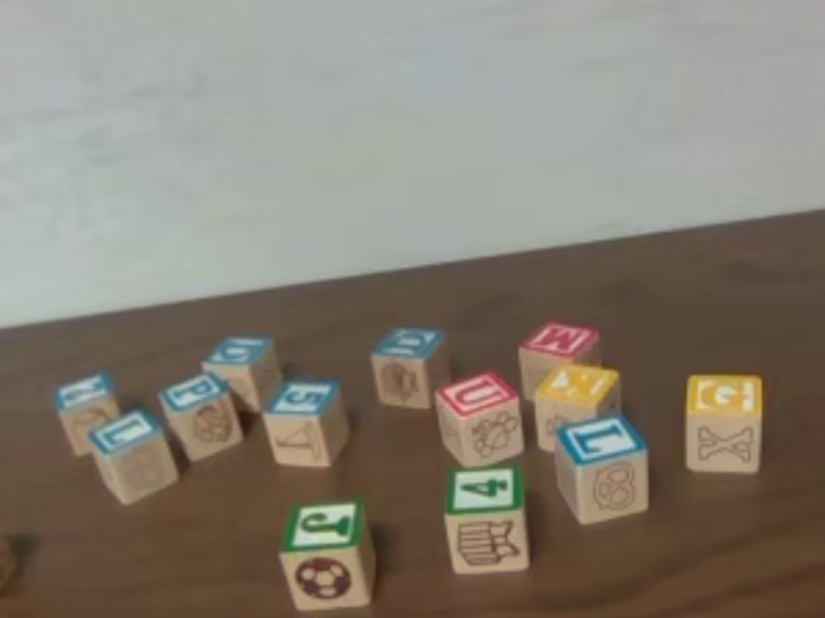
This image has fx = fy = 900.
**With x increasing to the right across the image, is the x-coordinate of the green-faced cube at (484, 492) greater than that of the yellow-faced cube at (724, 398)?**
no

**To shift a digital zoom from framing the green-faced cube at (484, 492) to framing the yellow-faced cube at (724, 398), which horizontal direction must the view pan in the image, left or right?**
right

